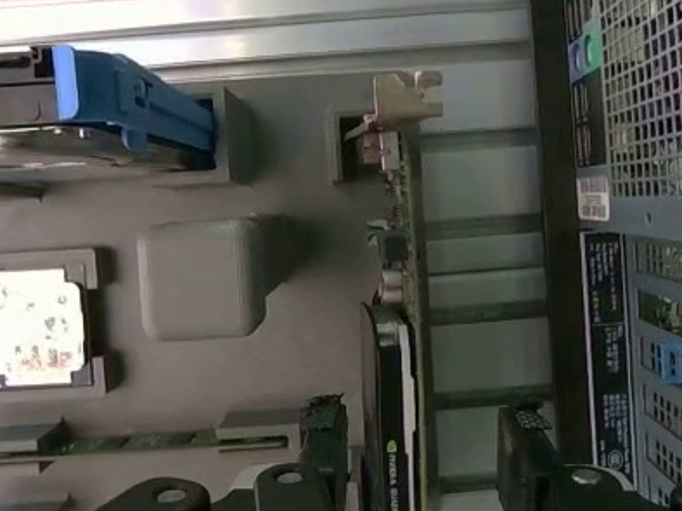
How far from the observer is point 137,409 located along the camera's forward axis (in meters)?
0.316

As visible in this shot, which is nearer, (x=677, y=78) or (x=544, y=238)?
(x=677, y=78)

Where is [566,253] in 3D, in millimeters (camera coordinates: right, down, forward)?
(99, -1, 292)

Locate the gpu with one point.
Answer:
(397,397)

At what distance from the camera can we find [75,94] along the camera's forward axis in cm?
14.8

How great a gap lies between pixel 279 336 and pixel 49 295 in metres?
0.100

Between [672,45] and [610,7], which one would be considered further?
[610,7]

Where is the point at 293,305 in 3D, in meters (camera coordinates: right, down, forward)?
(-0.021, 0.022, 0.312)

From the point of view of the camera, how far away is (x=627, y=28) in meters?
0.220

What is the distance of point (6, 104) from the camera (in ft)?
0.522

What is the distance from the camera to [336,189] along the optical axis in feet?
1.010

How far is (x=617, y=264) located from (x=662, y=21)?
0.403ft

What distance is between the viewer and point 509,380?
31.4cm

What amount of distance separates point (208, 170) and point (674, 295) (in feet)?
0.613

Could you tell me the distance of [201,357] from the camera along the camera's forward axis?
0.314m

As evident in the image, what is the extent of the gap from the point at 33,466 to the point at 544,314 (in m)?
0.230

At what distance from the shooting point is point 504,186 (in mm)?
307

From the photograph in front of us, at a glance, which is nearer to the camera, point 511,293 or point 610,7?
point 610,7
